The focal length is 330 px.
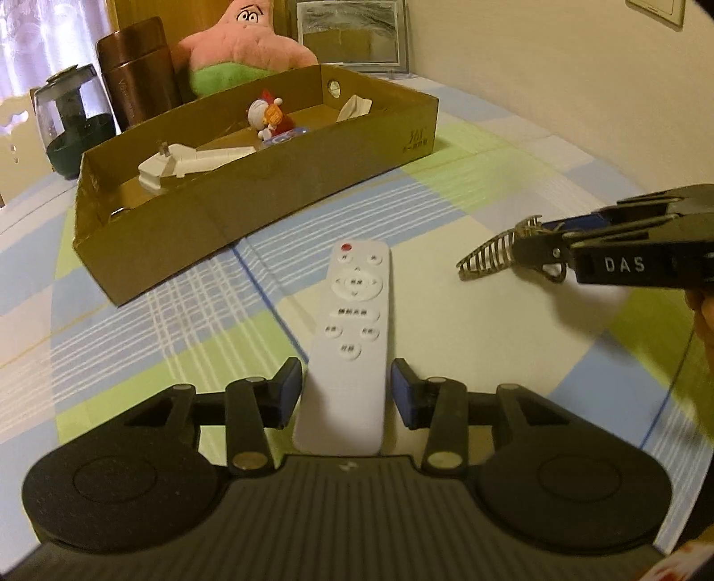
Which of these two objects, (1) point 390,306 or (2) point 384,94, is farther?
(2) point 384,94

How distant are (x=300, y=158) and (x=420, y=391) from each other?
0.628ft

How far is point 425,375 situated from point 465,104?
0.449m

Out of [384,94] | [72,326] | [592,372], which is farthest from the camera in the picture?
[384,94]

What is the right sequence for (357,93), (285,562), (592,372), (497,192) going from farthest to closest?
(357,93) → (497,192) → (592,372) → (285,562)

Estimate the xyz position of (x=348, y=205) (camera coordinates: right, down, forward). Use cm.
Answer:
(0.0, -6.4, 27.0)

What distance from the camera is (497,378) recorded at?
0.549ft

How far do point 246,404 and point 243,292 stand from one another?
0.458 ft

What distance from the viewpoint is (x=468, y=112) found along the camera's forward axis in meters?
0.420

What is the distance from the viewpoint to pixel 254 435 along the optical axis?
0.070 m

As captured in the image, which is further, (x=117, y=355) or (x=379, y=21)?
(x=379, y=21)

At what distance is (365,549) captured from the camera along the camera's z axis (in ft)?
0.127

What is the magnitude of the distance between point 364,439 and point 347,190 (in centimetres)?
21.6

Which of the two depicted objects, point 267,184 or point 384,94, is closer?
point 267,184

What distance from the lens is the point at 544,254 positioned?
16.6 cm

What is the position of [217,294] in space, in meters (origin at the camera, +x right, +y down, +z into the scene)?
(-0.088, 0.007, 0.214)

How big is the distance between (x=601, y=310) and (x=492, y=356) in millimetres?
105

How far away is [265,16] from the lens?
1.308 ft

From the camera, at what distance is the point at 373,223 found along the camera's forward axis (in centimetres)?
25.6

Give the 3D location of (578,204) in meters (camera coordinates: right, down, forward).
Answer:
(0.235, -0.081, 0.275)

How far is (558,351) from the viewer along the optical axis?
174mm

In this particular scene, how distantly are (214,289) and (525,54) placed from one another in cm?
51.7

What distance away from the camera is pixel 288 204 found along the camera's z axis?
10.06 inches
